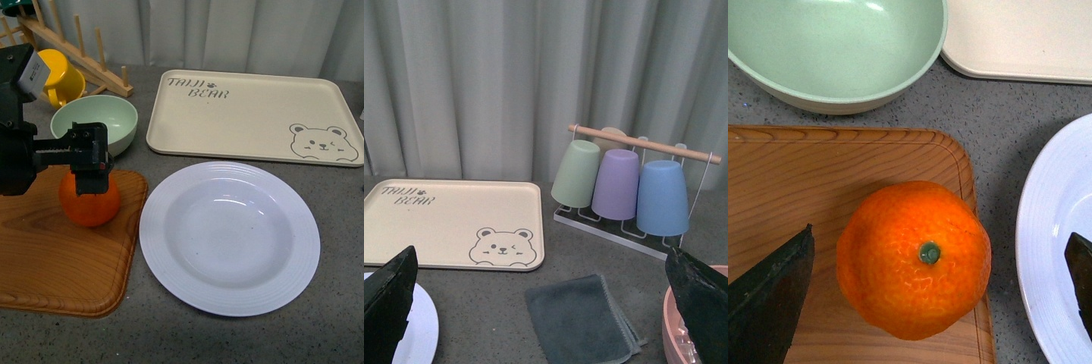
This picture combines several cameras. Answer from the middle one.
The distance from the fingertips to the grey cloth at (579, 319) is 346 mm.
